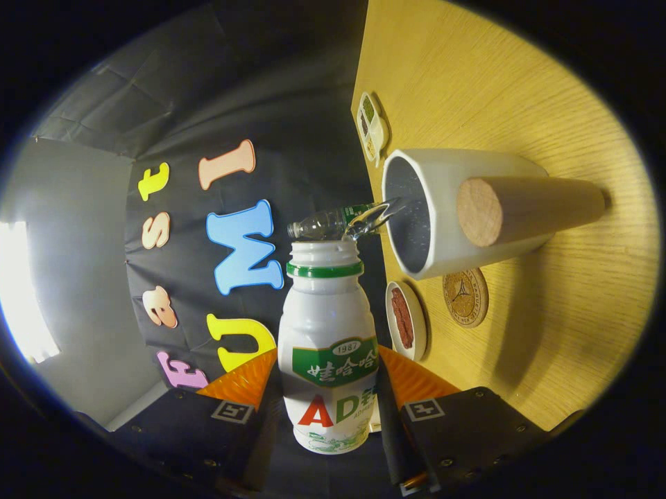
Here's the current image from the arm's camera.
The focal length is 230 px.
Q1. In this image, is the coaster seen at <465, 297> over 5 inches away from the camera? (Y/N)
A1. Y

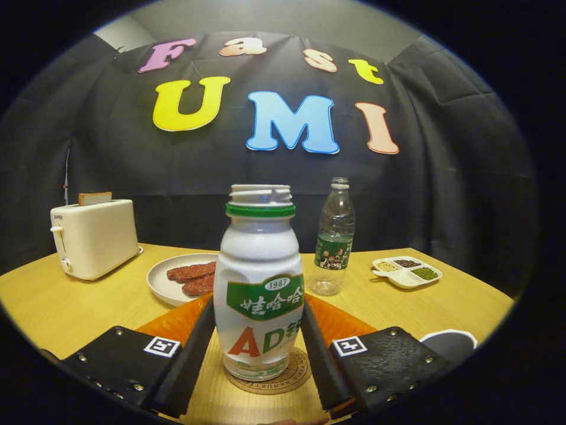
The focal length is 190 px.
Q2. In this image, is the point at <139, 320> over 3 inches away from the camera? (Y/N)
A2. Y

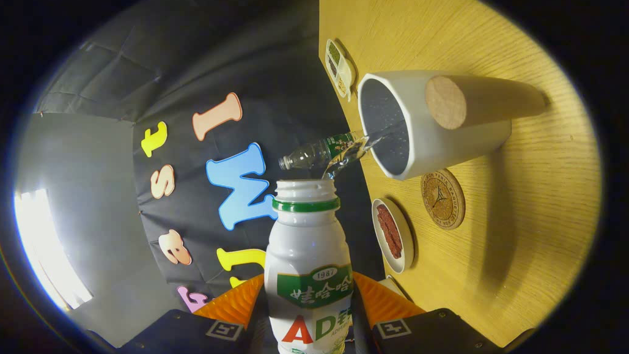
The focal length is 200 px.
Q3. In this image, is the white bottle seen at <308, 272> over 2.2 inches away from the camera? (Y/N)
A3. Y

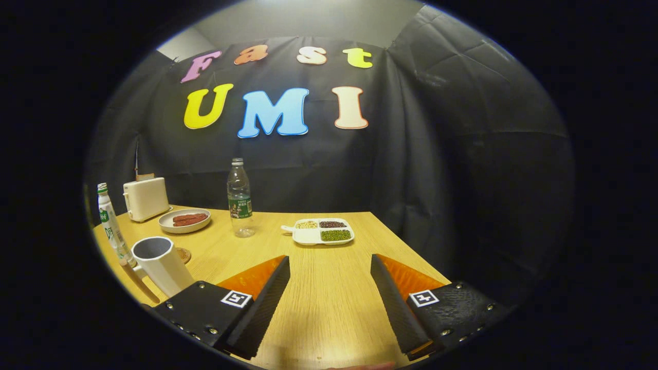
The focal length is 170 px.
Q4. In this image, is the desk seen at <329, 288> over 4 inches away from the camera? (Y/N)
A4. Y

